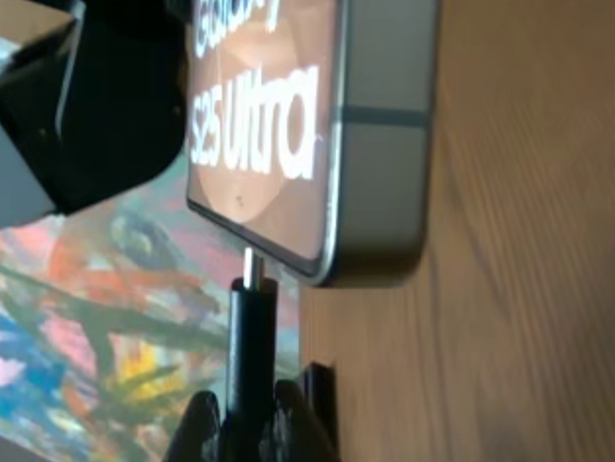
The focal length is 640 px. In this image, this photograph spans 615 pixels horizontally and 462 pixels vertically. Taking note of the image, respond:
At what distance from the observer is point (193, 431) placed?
7.9 cm

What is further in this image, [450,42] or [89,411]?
[89,411]

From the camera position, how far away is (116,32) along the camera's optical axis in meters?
0.198

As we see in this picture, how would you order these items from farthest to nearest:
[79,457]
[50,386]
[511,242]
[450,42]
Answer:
[79,457]
[50,386]
[450,42]
[511,242]

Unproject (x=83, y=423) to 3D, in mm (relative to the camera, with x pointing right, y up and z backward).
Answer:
(-512, -440, -1421)

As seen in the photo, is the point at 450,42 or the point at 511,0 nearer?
the point at 511,0

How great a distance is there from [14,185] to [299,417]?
0.582 ft

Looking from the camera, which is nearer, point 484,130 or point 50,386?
point 484,130

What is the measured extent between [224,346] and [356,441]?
0.718m

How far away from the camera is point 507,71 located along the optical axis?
0.518 m

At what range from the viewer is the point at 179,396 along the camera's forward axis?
1.336 m

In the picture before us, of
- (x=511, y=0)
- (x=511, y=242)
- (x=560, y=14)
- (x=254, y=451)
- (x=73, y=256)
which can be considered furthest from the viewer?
(x=73, y=256)

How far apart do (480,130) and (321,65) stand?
1.619ft

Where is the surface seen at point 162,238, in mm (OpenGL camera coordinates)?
(-236, -13, -1012)

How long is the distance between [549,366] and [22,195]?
0.296 m

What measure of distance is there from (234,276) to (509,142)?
2.166 ft

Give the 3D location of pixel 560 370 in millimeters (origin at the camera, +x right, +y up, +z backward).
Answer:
(136, -75, -370)

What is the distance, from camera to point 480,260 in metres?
0.466

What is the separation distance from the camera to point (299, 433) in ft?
0.260

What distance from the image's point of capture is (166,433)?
1.446 m

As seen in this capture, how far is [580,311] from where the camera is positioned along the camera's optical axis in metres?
0.372

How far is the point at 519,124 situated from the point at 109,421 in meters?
1.219

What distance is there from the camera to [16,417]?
1.411 m
